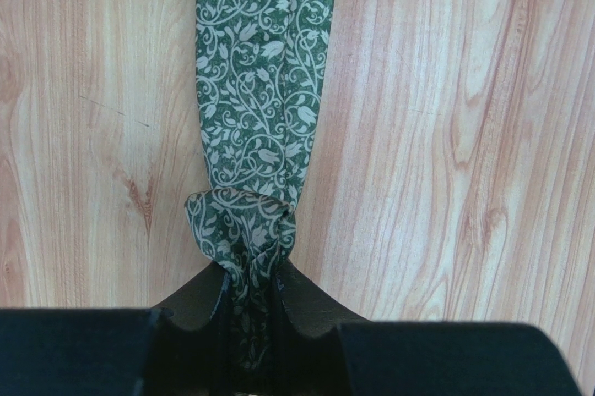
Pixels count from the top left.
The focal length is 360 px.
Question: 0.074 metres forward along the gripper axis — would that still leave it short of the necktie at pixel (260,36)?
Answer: No

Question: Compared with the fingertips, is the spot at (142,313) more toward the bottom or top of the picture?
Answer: Bottom

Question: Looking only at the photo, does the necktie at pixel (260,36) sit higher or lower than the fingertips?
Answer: Higher

